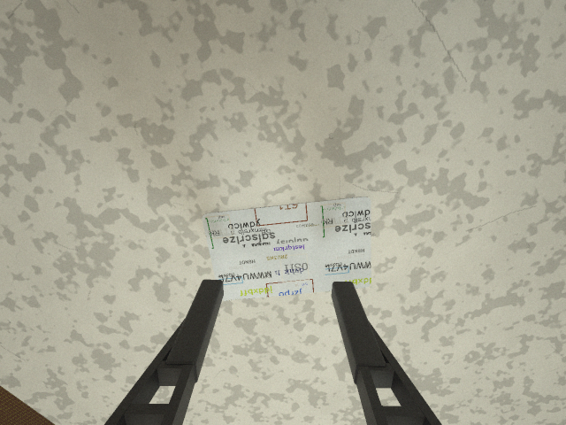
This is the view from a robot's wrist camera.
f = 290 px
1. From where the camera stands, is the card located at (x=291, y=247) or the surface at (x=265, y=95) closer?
surface at (x=265, y=95)
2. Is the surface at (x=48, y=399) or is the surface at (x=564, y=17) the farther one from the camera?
surface at (x=48, y=399)
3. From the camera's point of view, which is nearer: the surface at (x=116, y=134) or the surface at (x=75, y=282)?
surface at (x=116, y=134)
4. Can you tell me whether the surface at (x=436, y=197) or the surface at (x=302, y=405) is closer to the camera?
surface at (x=436, y=197)
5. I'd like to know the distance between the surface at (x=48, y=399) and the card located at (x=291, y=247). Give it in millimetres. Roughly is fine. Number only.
199
